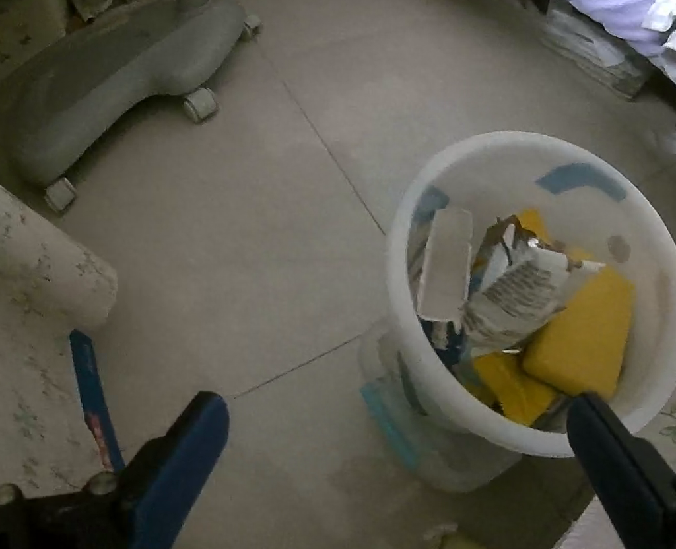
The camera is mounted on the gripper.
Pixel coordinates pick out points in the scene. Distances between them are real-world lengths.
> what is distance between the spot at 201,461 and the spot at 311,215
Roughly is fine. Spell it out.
Fifty-one centimetres
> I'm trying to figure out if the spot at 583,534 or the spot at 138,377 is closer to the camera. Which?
The spot at 583,534
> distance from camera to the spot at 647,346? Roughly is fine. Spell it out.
Nineteen centimetres
